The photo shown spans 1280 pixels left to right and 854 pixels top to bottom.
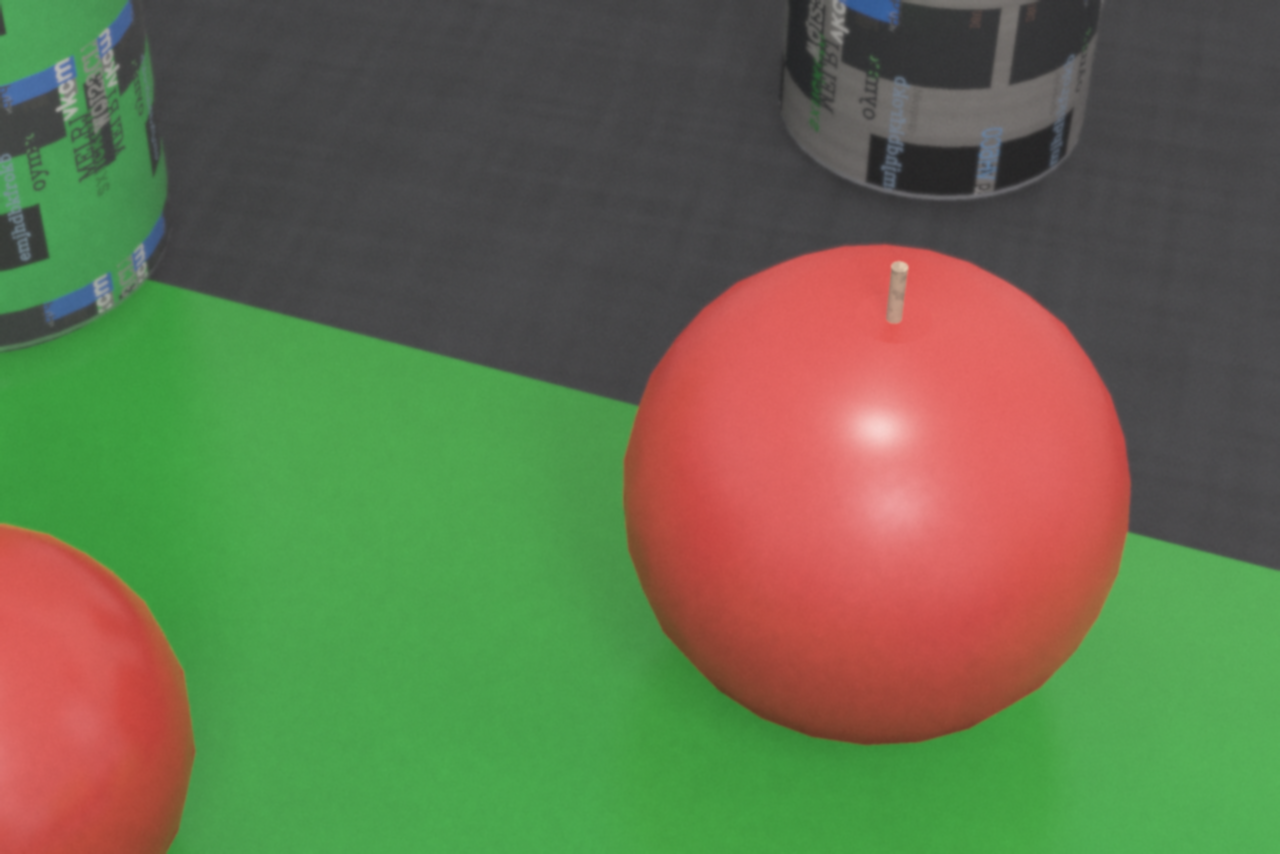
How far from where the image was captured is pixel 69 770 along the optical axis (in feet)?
1.129

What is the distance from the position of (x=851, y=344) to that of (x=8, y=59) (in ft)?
0.539

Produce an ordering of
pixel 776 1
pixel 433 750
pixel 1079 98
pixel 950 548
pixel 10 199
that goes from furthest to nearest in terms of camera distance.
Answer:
1. pixel 776 1
2. pixel 1079 98
3. pixel 10 199
4. pixel 433 750
5. pixel 950 548

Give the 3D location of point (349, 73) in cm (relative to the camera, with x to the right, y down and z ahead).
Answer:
(-6.5, -7.9, 55.3)

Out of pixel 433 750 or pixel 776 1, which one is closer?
pixel 433 750

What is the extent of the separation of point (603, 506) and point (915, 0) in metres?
0.119

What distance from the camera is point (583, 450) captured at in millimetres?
465

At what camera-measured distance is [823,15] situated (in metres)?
0.502

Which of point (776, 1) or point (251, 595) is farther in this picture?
point (776, 1)

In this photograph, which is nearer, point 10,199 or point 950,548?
point 950,548

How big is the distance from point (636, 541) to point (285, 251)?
145 millimetres

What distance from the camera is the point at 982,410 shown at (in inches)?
14.54

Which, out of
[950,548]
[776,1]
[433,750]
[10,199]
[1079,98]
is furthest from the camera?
[776,1]

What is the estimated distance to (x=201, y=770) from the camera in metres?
0.408

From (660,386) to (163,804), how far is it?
0.100 metres

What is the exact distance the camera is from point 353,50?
559mm

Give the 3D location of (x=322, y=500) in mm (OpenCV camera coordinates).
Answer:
(-58, 14, 454)

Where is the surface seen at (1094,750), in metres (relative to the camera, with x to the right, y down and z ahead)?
(0.076, 0.054, 0.414)

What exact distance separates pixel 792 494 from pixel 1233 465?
0.438ft

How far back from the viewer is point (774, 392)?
0.373 metres

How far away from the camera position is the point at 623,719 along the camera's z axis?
1.370ft

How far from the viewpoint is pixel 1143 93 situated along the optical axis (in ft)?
1.812

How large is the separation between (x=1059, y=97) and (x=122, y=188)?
191mm
